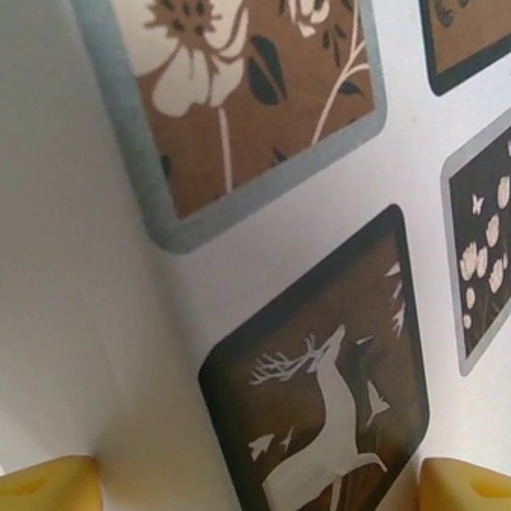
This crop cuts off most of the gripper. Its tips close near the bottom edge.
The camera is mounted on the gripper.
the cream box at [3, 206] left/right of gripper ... left
